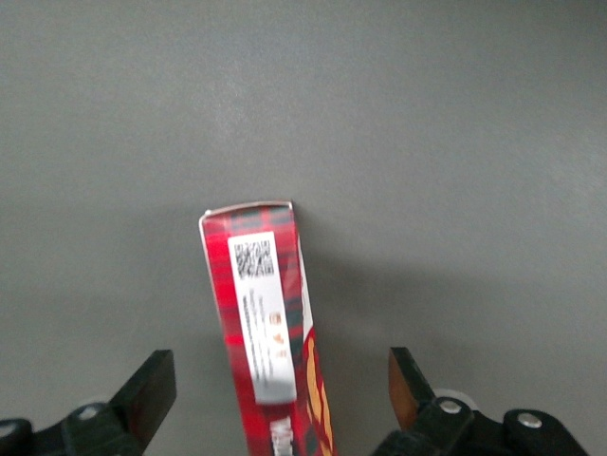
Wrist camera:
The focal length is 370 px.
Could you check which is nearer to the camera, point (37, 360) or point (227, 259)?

Point (227, 259)

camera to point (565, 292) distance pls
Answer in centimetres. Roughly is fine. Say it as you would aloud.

Twenty-six centimetres

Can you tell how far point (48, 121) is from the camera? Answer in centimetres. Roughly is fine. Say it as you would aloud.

Twenty-four centimetres

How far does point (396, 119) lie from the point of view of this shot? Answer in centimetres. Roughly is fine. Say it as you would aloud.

Twenty-four centimetres

